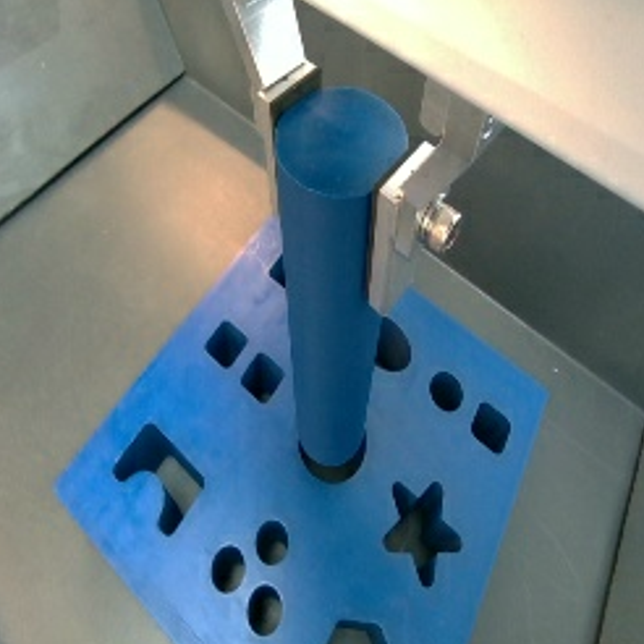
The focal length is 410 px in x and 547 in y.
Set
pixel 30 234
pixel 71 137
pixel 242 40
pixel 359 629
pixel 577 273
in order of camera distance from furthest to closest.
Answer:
pixel 71 137 → pixel 30 234 → pixel 577 273 → pixel 359 629 → pixel 242 40

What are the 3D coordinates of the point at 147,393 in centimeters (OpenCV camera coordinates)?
(-11.3, 3.5, 26.3)

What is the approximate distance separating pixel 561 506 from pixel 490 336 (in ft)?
0.367

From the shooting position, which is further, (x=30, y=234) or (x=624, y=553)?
(x=30, y=234)

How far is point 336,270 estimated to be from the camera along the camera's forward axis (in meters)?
0.126

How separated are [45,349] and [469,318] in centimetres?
35.5

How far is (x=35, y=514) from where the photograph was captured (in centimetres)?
27.5

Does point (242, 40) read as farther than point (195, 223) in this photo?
No

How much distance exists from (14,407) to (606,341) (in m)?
0.461

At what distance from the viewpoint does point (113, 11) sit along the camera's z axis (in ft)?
1.364

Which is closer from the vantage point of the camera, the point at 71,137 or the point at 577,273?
the point at 577,273

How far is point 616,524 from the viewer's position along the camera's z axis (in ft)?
0.974

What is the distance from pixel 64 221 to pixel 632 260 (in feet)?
1.536

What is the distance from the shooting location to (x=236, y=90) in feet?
1.425

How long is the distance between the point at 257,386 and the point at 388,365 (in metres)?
0.105

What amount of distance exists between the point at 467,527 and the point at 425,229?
18.0 centimetres

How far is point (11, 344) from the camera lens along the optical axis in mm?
323

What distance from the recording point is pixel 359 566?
0.748ft

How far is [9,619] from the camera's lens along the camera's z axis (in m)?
0.250

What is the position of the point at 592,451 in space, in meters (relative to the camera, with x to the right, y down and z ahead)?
(0.211, 0.076, 0.318)

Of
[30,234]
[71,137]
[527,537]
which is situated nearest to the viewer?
[527,537]

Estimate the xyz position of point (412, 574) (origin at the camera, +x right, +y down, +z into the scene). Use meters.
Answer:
(0.050, 0.106, 0.227)

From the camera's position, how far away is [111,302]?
0.343 metres
